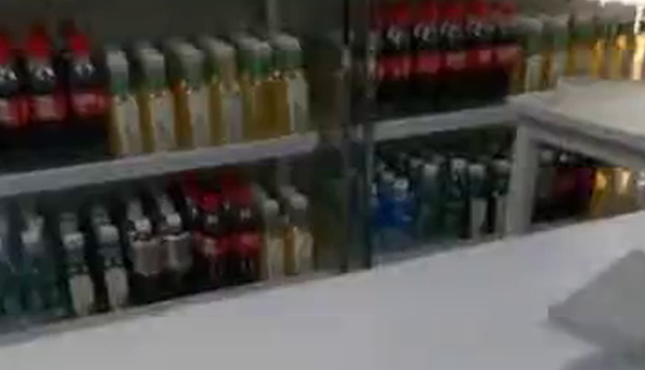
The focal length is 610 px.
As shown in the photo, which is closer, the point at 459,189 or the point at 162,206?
the point at 162,206

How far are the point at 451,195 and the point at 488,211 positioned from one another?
11.7cm

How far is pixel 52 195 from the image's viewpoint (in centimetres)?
136.1

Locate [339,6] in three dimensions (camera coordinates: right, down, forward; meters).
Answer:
(0.028, -0.335, 1.200)

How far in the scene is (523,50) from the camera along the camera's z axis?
1551 mm

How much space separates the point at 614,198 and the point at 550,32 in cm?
52.4

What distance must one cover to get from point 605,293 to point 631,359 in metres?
0.098

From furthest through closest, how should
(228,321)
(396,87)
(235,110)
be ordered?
1. (396,87)
2. (235,110)
3. (228,321)

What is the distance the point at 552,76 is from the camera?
1592 mm

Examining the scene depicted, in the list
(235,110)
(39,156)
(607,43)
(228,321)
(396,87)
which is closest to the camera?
(228,321)

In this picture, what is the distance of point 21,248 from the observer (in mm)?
1171

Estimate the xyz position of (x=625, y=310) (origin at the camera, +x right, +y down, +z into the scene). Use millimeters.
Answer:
(248, 105, 518)

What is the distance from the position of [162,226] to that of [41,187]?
0.264 m

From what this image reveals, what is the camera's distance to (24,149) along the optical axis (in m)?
1.138

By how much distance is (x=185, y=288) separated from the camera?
1.312 metres

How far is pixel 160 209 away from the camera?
132.8cm

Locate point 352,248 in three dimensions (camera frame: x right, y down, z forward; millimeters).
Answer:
(64, 142, 1354)

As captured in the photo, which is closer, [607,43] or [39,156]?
[39,156]

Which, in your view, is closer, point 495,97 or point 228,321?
point 228,321

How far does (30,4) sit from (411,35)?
86.4cm

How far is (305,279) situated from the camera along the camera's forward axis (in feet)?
4.593

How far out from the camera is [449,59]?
1.465 meters

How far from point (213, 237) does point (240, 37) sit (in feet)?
1.446
